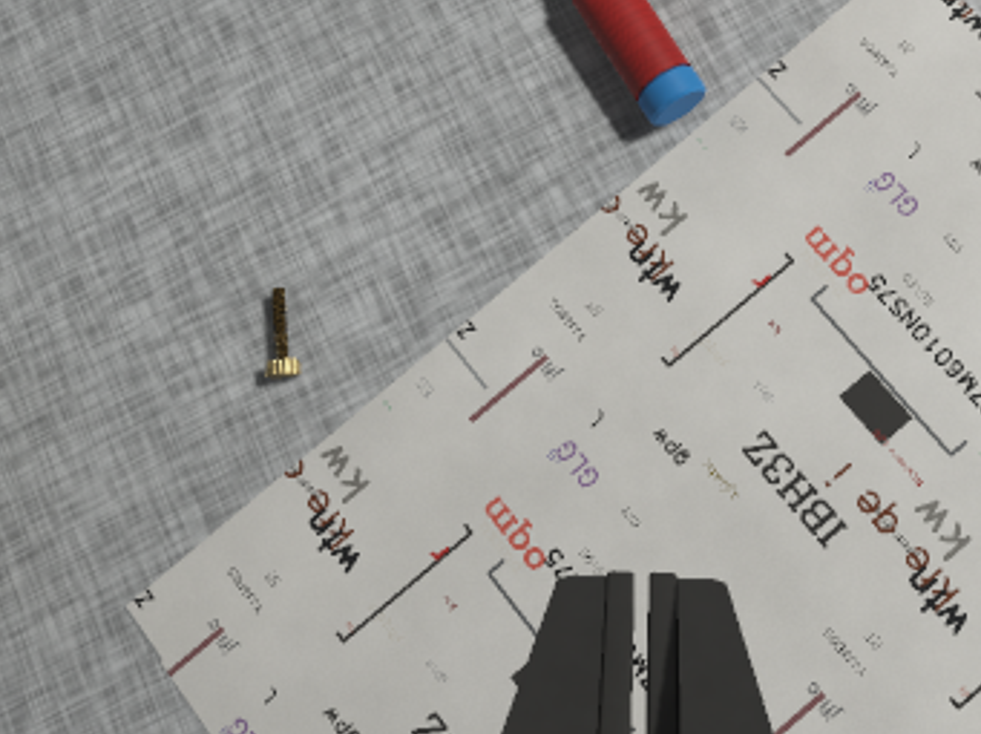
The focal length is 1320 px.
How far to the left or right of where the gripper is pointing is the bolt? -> Best guess: 0.11 meters to the left.
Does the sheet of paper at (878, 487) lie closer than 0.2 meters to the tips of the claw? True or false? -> false
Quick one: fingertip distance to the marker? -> About 0.29 meters straight-line.
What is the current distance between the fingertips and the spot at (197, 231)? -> Close to 0.33 meters.
